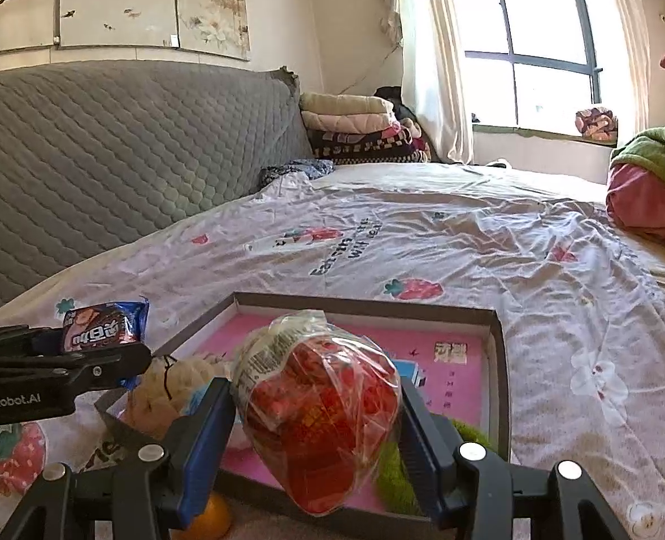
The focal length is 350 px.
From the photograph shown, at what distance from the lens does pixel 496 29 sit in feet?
8.18

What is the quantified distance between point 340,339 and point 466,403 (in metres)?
0.18

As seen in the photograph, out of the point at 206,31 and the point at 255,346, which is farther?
the point at 206,31

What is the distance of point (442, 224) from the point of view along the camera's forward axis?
0.65 meters

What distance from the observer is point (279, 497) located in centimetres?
15.9

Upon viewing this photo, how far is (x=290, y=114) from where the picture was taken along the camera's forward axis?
1.67m

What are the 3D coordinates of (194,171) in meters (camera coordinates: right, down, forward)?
(-0.458, -0.335, 1.066)

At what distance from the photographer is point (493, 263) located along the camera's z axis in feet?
1.61

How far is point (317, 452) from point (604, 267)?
547mm

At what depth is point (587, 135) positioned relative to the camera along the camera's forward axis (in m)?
2.04

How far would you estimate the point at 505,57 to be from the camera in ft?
8.48

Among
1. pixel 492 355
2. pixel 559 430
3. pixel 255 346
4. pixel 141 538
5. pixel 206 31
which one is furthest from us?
pixel 206 31

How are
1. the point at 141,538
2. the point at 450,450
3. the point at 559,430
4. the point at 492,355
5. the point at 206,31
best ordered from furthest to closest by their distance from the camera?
the point at 206,31 > the point at 492,355 > the point at 559,430 > the point at 450,450 > the point at 141,538

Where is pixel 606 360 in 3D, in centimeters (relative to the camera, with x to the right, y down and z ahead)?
(27.7, 8.3, 25.9)

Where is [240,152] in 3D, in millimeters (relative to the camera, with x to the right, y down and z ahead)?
(-360, -475, 1297)

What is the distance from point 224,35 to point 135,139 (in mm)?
1048

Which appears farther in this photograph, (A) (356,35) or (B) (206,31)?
(A) (356,35)

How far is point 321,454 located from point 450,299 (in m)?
0.36

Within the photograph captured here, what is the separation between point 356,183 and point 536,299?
37.26 inches

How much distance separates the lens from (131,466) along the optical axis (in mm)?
62

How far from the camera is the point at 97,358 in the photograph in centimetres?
14.7

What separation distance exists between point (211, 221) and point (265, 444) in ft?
2.57

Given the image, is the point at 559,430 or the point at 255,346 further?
the point at 559,430
